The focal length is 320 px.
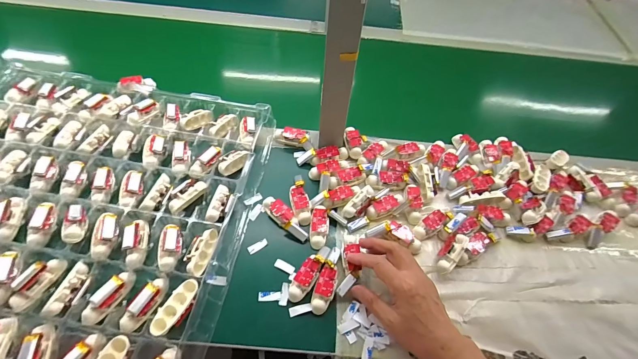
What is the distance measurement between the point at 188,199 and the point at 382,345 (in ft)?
1.031

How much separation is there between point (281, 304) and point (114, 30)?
2060 millimetres

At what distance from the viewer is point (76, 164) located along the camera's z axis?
45.9 centimetres

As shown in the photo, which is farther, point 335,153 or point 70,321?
point 335,153

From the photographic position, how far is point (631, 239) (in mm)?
492

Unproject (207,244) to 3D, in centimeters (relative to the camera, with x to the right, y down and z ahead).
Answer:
(-14.5, 8.4, 41.2)

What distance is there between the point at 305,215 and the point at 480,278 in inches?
9.99

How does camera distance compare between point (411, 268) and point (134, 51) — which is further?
point (134, 51)

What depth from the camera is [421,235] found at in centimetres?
44.7

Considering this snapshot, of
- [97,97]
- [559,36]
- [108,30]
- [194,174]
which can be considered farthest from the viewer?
[108,30]

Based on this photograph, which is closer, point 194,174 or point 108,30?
point 194,174

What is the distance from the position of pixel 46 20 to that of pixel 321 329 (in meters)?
2.136

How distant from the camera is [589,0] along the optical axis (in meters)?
0.961

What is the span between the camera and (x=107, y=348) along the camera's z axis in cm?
33.2

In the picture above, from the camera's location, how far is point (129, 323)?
0.359 m

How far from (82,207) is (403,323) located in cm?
43.0

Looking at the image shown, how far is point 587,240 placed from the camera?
47.4 centimetres

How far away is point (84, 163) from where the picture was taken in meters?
0.461

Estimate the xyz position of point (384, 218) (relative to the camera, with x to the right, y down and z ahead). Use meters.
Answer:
(0.098, 0.058, 0.471)

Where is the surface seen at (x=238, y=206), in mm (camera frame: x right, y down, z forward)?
(-118, 39, 461)

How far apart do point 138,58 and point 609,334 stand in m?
2.300

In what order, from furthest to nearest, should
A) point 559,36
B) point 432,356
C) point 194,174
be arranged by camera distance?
point 559,36 > point 194,174 > point 432,356

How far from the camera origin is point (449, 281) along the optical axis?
0.423 m
